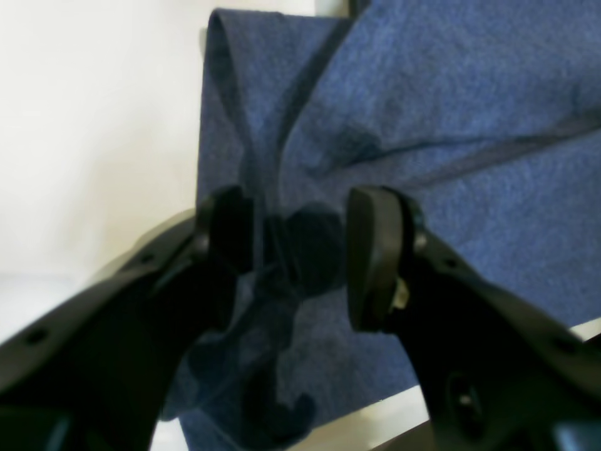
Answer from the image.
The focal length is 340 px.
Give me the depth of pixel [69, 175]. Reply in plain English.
0.121 m, roughly.
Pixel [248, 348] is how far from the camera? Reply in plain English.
Pixel [248, 348] sits about 0.132 m away.
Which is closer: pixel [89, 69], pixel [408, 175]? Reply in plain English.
The closer one is pixel [89, 69].
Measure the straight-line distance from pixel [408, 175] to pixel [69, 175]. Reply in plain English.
Around 0.132 m.
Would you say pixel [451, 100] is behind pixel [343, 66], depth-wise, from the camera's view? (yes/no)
yes
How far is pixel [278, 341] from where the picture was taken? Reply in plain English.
0.135 m or so.
